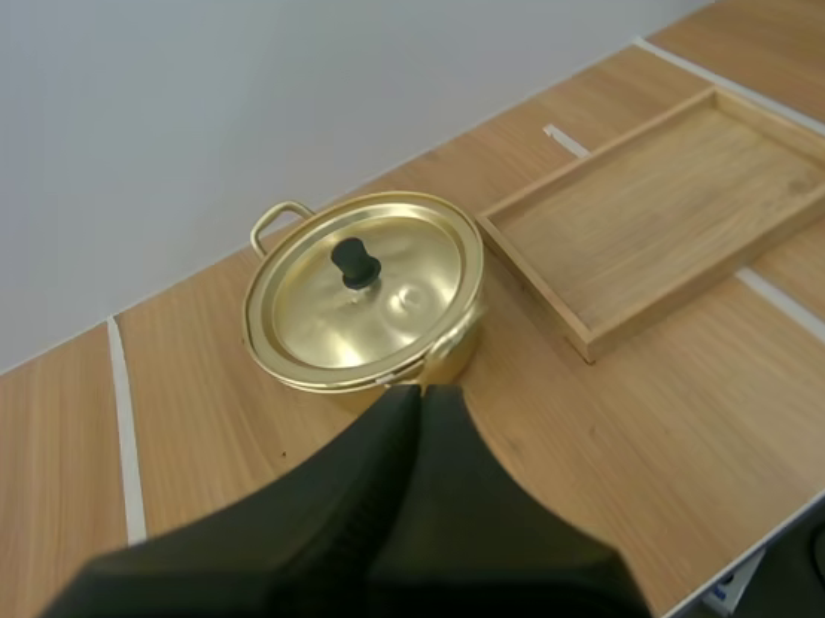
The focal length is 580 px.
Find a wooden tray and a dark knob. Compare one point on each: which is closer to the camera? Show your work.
Wooden tray: at (633, 228), depth ≈ 45.5 cm
Dark knob: at (362, 268), depth ≈ 37.9 cm
Comparison: 37.9 < 45.5
Answer: dark knob
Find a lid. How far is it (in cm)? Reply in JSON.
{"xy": [349, 303], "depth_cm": 37.5}
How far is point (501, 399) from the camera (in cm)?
39.2
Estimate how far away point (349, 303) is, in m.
0.375
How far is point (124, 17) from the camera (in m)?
0.403
